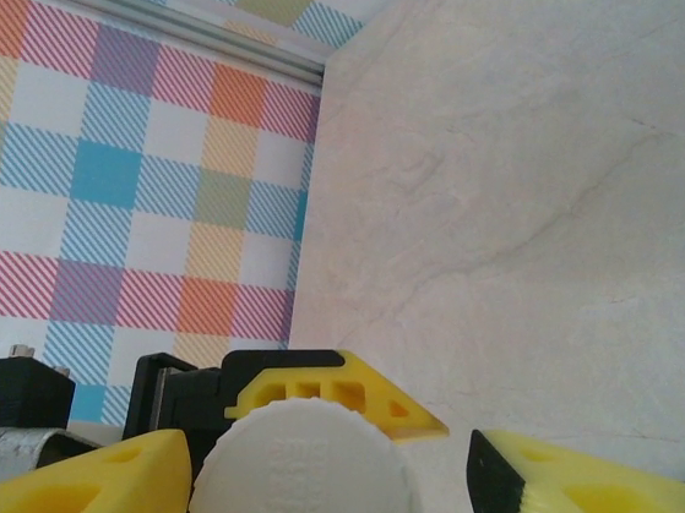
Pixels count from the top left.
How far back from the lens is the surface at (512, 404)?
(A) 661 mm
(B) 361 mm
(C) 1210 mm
(B) 361 mm
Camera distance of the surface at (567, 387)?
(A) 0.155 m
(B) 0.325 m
(B) 0.325 m
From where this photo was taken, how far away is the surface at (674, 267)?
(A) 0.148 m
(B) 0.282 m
(B) 0.282 m
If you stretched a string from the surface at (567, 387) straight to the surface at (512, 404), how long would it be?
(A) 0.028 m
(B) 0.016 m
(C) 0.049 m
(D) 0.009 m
(C) 0.049 m
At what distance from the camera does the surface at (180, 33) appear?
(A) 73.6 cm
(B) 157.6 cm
(A) 73.6 cm
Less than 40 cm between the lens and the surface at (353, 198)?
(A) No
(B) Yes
(A) No
